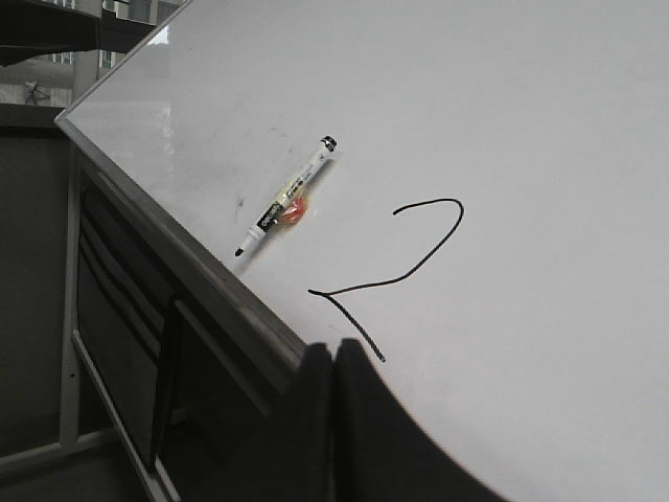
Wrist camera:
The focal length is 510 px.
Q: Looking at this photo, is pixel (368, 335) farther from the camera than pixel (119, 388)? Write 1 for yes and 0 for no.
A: 0
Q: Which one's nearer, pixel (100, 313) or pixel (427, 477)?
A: pixel (427, 477)
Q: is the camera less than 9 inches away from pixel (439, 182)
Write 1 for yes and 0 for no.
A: 0
